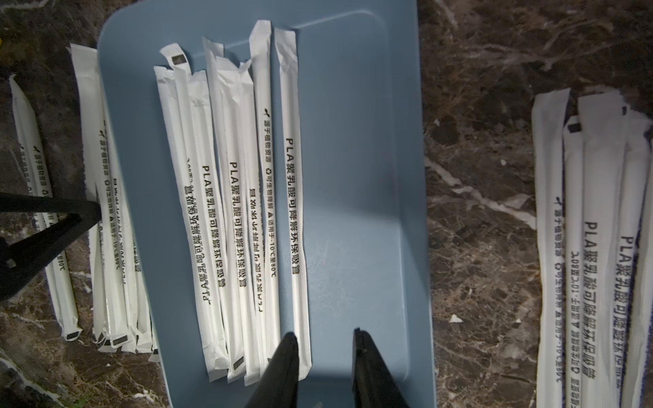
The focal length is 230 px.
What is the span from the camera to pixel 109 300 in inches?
8.51

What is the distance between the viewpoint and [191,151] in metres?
0.17

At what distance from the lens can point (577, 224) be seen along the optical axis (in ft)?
0.45

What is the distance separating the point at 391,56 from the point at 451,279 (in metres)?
0.14

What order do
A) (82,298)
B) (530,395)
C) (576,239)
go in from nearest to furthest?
(576,239) → (530,395) → (82,298)

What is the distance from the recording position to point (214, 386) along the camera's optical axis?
19.1 centimetres

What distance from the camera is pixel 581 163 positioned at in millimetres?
132

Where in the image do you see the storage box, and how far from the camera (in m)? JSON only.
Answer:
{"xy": [356, 176], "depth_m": 0.156}

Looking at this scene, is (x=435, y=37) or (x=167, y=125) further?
(x=167, y=125)

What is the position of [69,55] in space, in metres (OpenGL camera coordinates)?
(-0.217, 0.123, -0.196)

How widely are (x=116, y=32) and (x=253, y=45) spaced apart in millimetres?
80

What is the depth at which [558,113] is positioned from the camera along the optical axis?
5.22 inches

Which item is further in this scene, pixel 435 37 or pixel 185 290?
pixel 185 290

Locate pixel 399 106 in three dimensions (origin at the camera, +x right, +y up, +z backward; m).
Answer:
(0.048, 0.060, -0.144)

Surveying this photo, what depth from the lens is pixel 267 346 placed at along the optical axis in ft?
0.60

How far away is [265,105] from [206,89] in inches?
1.97

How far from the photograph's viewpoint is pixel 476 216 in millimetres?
149
